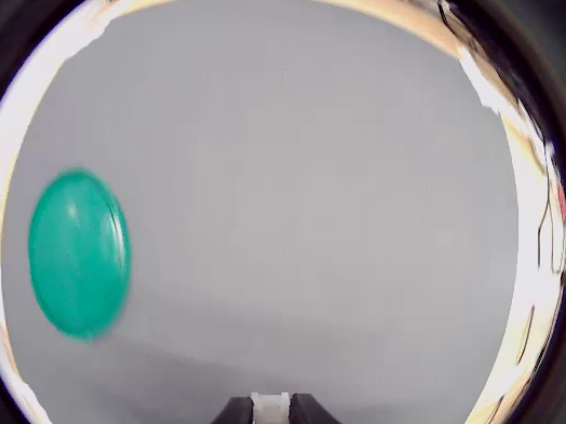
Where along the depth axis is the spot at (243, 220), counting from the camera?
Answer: 12.7 centimeters.
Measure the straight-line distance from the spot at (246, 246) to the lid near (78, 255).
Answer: 8.7 centimeters.
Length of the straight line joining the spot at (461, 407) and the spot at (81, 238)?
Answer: 25.9 centimeters.
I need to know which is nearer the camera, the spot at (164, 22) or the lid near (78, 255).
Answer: The lid near (78, 255).
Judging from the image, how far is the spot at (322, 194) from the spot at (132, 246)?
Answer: 8.7 centimeters.
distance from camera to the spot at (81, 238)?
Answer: 11.8 centimeters.
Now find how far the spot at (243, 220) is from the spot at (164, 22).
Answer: 15.8 centimeters.
